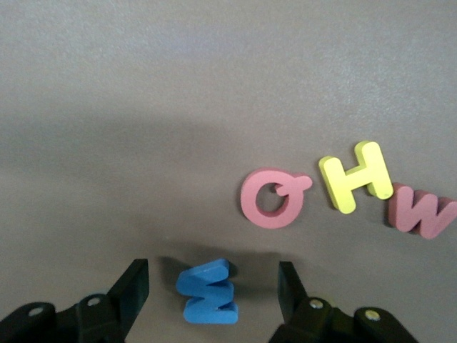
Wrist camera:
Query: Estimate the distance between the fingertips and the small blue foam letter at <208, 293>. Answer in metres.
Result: 0.010 metres
